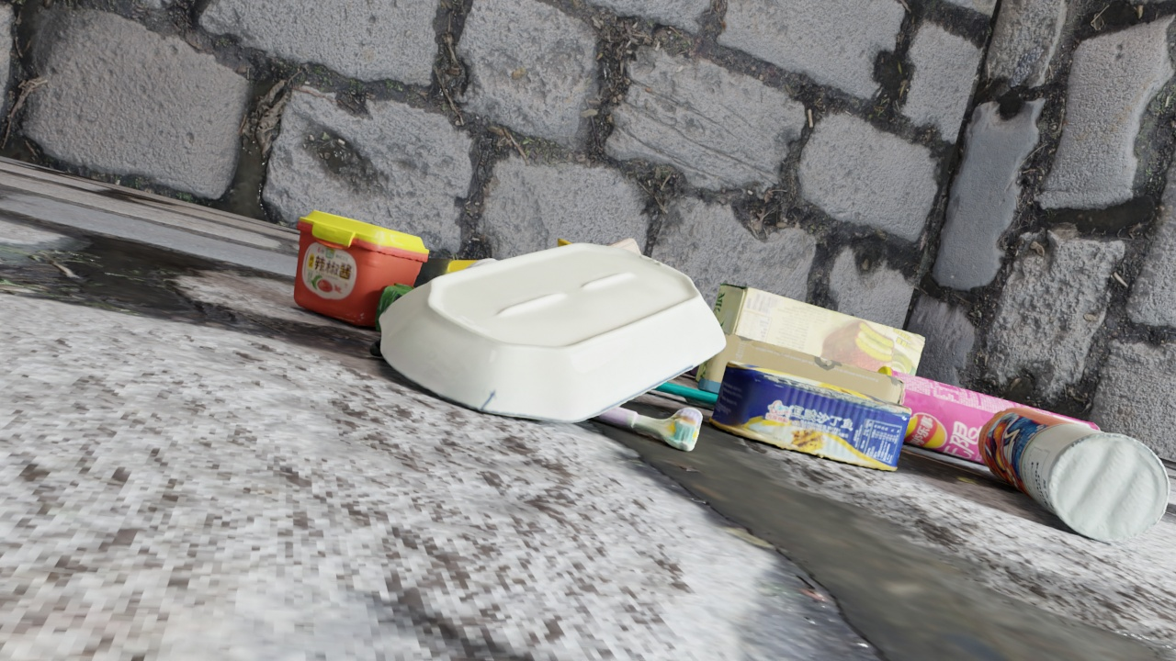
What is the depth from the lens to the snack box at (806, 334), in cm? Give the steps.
Edge pixels: (714, 304), (921, 356)
Actual size across the view ≈ 23.2 cm
Size in the image = √((921 - 714)² + (356 - 304)²) = 213 px
Focal length ≈ 840 px
Depth = focal length × actual size / size in the image = 840 × 23.2 / 213 = 91.5 cm
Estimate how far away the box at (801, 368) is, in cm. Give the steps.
Edge pixels: (699, 369), (902, 382)
Actual size across the view ≈ 18.3 cm
Size in the image = √((902 - 699)² + (382 - 369)²) = 203 px
Depth = focal length × actual size / size in the image = 840 × 18.3 / 203 = 75.7 cm
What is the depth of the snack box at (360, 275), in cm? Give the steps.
Edge pixels: (297, 224), (427, 259)
Actual size across the view ≈ 11.0 cm
Size in the image = √((427 - 297)² + (259 - 224)²) = 135 px
Depth = focal length × actual size / size in the image = 840 × 11.0 / 135 = 68.4 cm
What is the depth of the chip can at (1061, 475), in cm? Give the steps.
Edge pixels: (978, 446), (1166, 505)
Actual size across the view ≈ 15.2 cm
Size in the image = √((1166 - 978)² + (505 - 446)²) = 197 px
Depth = focal length × actual size / size in the image = 840 × 15.2 / 197 = 64.8 cm
